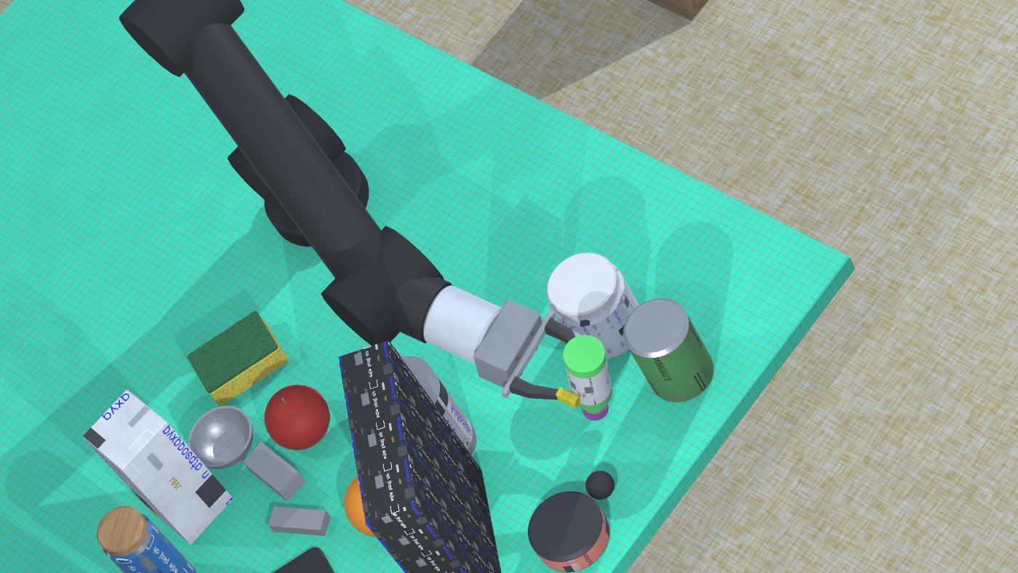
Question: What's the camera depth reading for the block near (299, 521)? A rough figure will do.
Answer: 3.5 m

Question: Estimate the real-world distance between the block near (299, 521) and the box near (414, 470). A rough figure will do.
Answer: 0.4 m

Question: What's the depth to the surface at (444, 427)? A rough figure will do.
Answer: 3.3 m

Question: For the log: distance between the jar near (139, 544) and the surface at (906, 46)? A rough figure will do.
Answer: 1.7 m

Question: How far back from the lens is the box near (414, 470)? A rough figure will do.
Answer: 3.1 m

